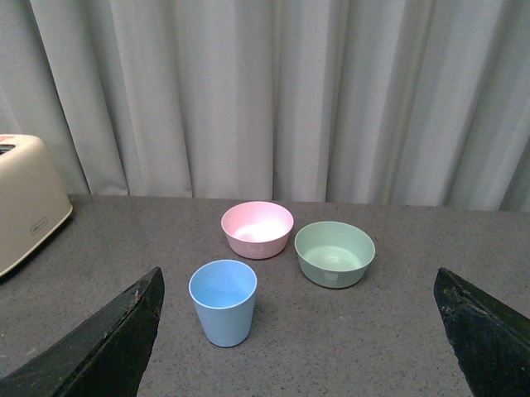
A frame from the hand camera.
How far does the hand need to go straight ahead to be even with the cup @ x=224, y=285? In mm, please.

233

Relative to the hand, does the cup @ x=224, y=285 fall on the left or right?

left

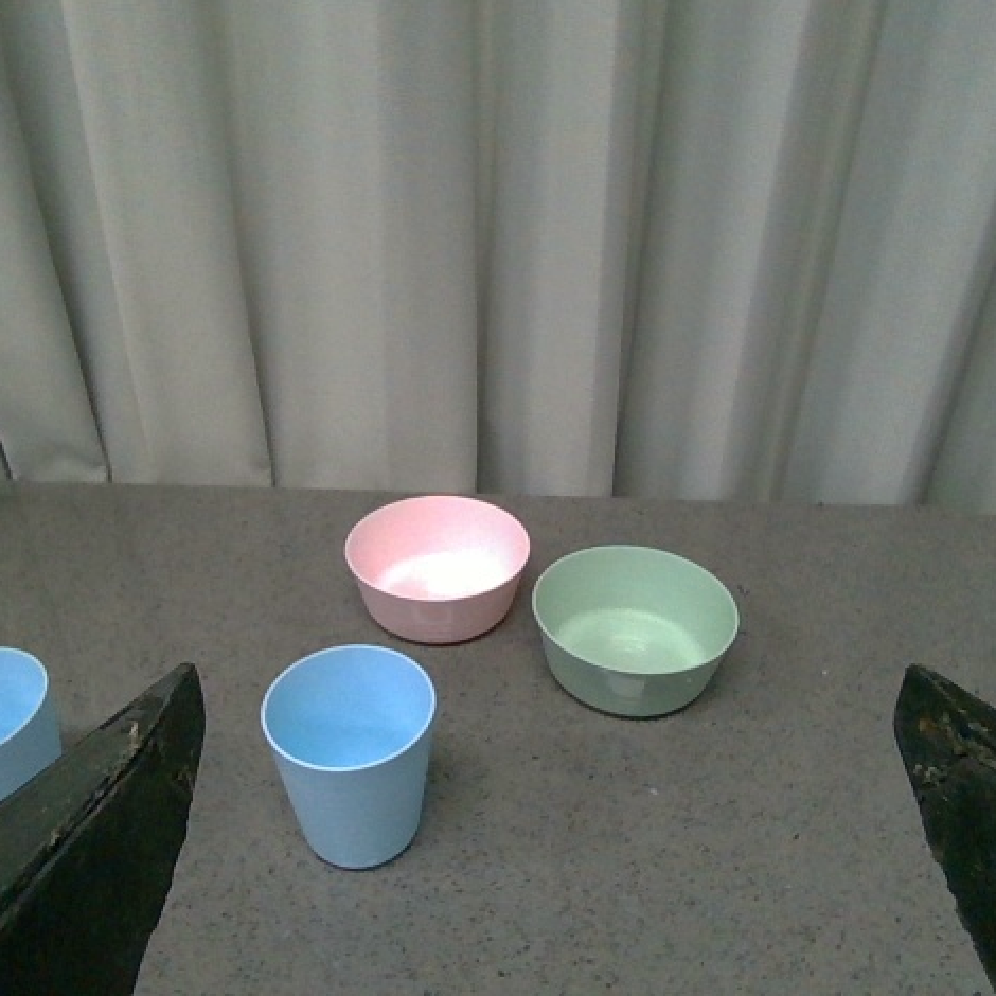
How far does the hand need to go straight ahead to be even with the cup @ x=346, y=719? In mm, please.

230

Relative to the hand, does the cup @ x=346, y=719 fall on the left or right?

left

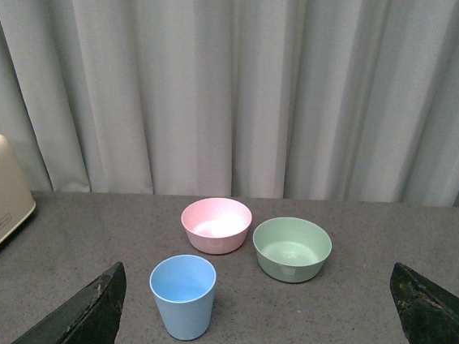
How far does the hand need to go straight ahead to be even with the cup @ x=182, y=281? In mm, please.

232

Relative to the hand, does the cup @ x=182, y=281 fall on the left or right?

left

